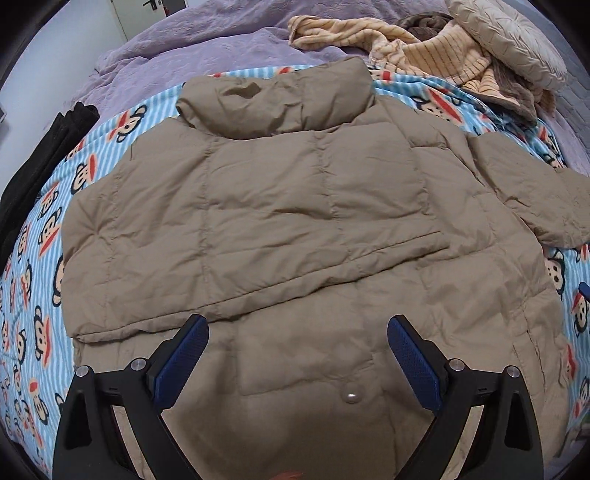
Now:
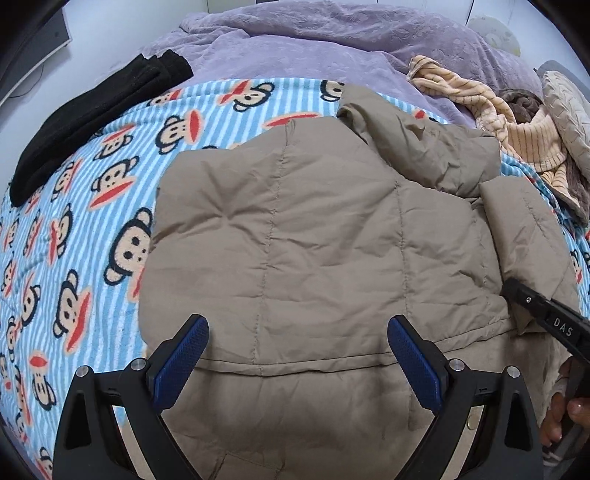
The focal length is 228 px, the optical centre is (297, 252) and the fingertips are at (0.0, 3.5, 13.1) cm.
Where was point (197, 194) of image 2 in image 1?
[77, 224]
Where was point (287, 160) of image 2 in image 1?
[121, 175]
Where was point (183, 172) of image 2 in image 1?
[69, 213]
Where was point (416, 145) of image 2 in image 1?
[235, 105]
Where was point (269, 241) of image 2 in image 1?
[112, 241]
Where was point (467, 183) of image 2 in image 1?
[314, 114]
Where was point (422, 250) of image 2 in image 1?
[225, 204]
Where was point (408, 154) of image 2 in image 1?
[227, 118]
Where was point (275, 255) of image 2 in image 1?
[115, 249]
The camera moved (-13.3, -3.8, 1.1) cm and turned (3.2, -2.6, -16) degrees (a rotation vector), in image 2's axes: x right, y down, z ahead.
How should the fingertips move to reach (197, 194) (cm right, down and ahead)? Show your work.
Match in image 1: (77, 224)
Lens distortion: too large to triangulate
Depth: about 15.3 cm
Right of the camera: about -7.4 cm
Down from the camera: about -4.3 cm
Offset = (right, down, depth) - fingertips = (-7.4, -4.3, 15.3) - (0.0, 3.5, 13.1) = (-7.4, -7.8, 2.2) cm
Would closing now pinch that exact spot? no
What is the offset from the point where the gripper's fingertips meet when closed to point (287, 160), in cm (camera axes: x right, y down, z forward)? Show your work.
Match in image 1: (121, 175)
Lens distortion: too large to triangulate
Depth: about 16.9 cm
Right of the camera: about -0.7 cm
Down from the camera: about -7.2 cm
Offset = (right, down, depth) - fingertips = (-0.7, -7.2, 16.9) - (0.0, 3.5, 13.1) = (-0.7, -10.7, 3.8) cm
Would closing now pinch that exact spot? no
